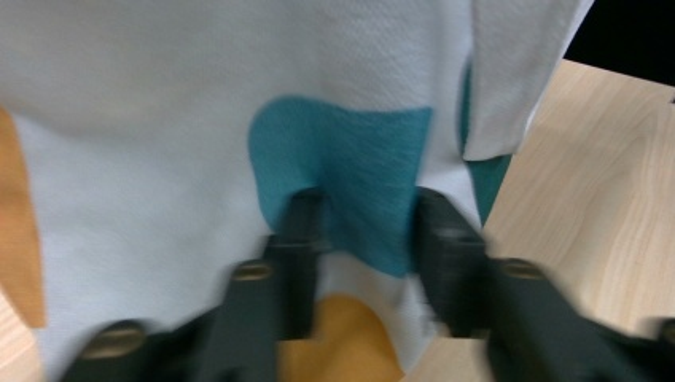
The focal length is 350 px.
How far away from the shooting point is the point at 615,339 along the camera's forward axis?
0.185ft

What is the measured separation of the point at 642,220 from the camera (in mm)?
251

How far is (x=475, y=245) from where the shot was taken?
0.073 metres

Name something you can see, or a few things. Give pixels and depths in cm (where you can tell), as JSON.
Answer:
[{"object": "bag", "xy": [198, 144]}, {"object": "counter", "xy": [588, 183], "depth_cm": 27.9}]

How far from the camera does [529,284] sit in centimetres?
6.5

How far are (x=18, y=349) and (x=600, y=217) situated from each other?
15.21 inches

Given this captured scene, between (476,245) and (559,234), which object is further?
(559,234)

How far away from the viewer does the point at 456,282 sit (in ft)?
0.246

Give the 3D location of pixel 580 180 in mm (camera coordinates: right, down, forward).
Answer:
(201, -8, 281)

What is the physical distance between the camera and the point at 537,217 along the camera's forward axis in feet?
0.827

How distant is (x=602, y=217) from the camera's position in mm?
254

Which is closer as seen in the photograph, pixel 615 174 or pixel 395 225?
pixel 395 225

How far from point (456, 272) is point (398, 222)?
2.3 cm

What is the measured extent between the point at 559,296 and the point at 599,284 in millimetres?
200

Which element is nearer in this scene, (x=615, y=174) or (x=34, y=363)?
(x=34, y=363)

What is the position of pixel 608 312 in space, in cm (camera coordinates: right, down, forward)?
(16.0, 7.2, 20.0)

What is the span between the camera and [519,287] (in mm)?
64

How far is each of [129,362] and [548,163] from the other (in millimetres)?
330
